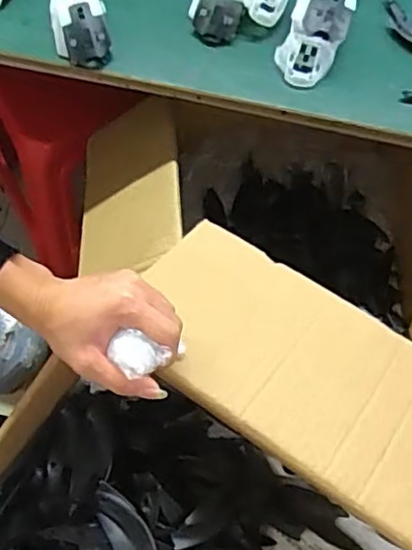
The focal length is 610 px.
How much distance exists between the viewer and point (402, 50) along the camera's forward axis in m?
0.812

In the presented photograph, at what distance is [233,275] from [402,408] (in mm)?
196

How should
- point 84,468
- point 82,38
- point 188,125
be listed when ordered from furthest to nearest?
point 188,125 → point 82,38 → point 84,468

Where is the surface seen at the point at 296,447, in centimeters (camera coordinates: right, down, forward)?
(7.1, 13.5, 47.7)

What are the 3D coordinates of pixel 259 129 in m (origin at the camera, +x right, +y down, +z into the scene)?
(0.085, -0.232, 1.021)

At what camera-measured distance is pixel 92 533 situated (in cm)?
51.6

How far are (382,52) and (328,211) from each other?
0.961ft

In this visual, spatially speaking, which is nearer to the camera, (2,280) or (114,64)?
(2,280)

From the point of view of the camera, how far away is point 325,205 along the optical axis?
1062 millimetres

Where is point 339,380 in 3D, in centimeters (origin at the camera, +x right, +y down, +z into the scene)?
(11.4, 9.1, 52.9)

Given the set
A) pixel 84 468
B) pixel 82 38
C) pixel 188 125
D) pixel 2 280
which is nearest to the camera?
pixel 2 280

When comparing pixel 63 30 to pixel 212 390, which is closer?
pixel 212 390

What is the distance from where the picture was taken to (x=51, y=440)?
55.8cm

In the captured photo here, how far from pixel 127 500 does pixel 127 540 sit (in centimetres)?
3.4

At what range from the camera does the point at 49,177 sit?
3.529 feet

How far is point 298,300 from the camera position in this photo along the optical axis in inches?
23.06

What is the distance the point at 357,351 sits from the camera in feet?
1.815

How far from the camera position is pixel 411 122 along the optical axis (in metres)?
0.771

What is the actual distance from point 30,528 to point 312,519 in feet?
0.879

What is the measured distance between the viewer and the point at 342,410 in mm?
507

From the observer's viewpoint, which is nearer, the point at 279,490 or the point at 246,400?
the point at 246,400

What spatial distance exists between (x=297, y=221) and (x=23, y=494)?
26.78 inches

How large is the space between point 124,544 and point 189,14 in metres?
0.627
